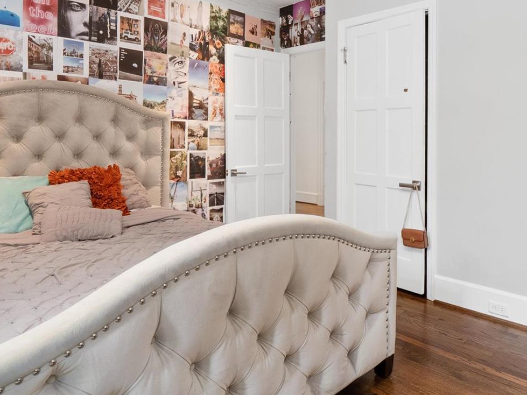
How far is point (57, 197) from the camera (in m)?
2.23
